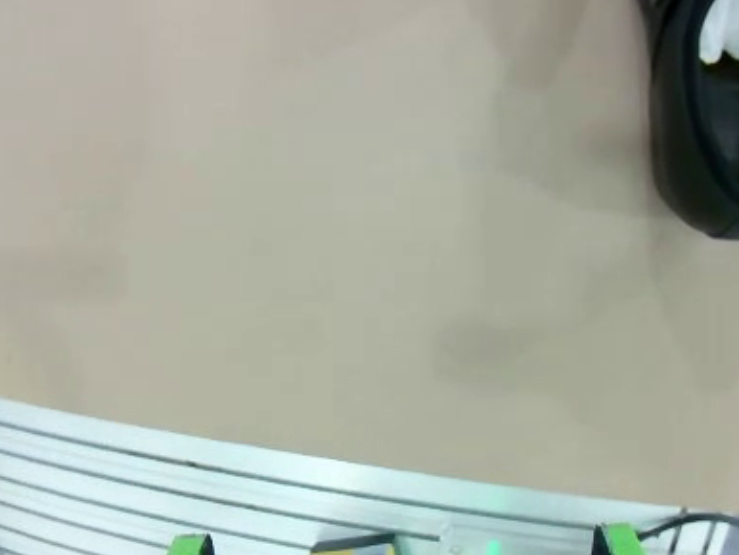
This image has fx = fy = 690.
The estimated depth of pixel (136, 64) from the camera is 14.6 inches.
Judging by eye, pixel (452, 154) is 13.9 inches from the camera.
Measured point to point, pixel (452, 154) and pixel (179, 282) are 6.6 inches apart.
The distance from the camera to pixel (251, 234) is 14.8 inches.
Between pixel (136, 64) and pixel (699, 523), the distance is 20.9 inches.
The camera is separated from pixel (699, 523) by 19.6 inches.
